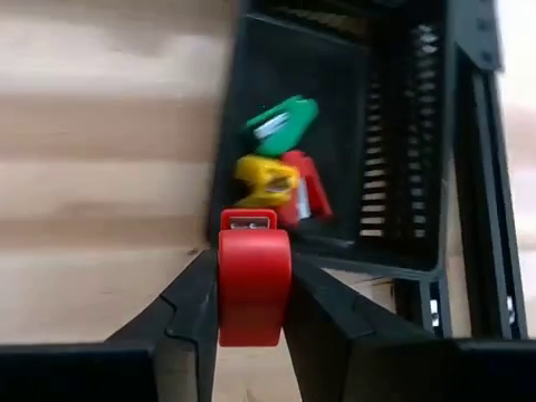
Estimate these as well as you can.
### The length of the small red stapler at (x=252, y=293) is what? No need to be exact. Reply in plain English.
A ruler laid along the small red stapler at (x=252, y=293) would read about 37 mm.

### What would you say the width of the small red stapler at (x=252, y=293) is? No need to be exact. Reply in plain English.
The small red stapler at (x=252, y=293) measures 18 mm across.

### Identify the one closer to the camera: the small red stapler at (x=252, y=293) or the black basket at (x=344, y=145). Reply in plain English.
Measured from the camera, the closer of the small red stapler at (x=252, y=293) and the black basket at (x=344, y=145) is the small red stapler.

